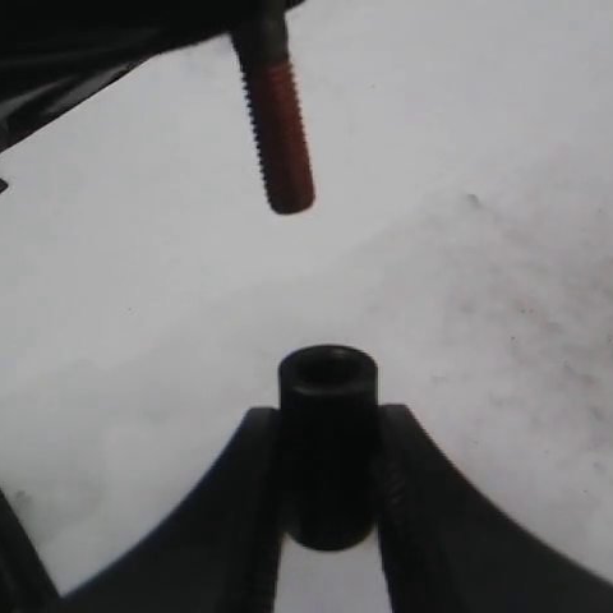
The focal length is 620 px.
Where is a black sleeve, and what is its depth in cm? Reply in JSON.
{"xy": [330, 441], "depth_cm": 10.7}
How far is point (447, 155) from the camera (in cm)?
42.6
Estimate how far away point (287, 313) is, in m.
0.37
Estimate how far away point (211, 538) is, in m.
0.07
